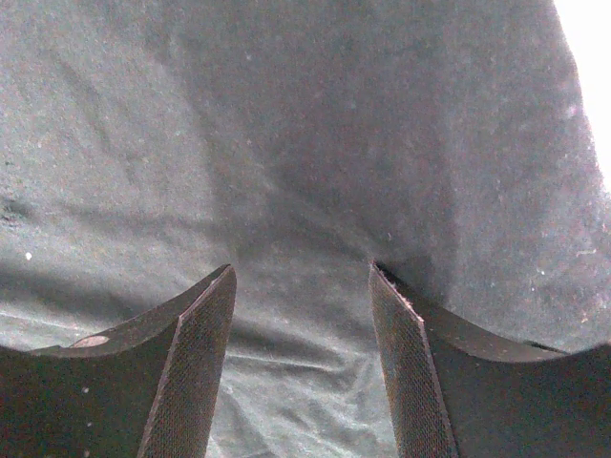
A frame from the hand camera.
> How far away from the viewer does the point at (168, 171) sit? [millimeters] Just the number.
139
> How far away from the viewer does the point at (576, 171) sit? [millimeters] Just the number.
117
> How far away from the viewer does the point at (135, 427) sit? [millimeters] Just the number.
67
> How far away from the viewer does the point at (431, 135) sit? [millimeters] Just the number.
119
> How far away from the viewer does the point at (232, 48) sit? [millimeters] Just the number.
116
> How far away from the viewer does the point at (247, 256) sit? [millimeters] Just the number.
151
